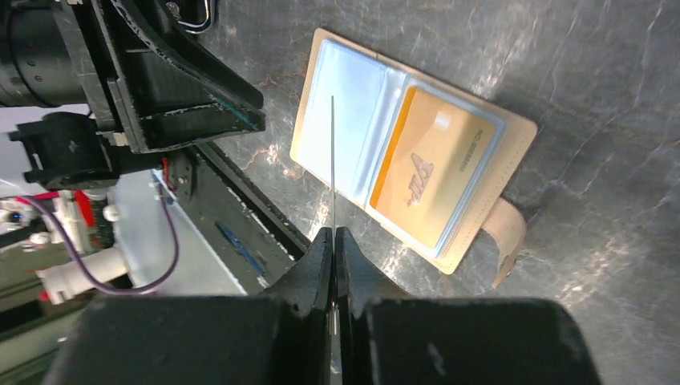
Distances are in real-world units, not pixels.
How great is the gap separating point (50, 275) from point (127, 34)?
865 mm

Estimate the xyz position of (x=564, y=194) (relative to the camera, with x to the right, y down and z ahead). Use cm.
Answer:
(10.8, 0.0, 16.4)

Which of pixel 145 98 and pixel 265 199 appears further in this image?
pixel 265 199

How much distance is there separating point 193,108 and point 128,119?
39mm

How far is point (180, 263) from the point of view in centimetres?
57.5

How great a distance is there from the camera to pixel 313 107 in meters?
0.26

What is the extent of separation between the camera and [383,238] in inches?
9.96

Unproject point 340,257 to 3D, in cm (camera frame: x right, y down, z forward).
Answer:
(0.1, 1.9, 10.6)

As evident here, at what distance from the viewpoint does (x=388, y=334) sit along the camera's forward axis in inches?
1.24

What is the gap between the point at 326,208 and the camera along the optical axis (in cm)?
28.8

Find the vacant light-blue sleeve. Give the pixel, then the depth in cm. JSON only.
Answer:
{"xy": [349, 120], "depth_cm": 23.6}

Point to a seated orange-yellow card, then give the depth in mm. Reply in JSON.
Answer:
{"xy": [428, 164], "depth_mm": 201}

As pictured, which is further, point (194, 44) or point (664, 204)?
point (194, 44)

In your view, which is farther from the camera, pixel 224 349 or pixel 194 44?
pixel 194 44

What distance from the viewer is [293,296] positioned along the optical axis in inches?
2.96

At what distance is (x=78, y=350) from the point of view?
3.1 centimetres

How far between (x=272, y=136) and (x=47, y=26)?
0.17m

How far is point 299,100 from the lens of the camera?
0.913 feet

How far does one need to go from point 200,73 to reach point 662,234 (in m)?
0.25
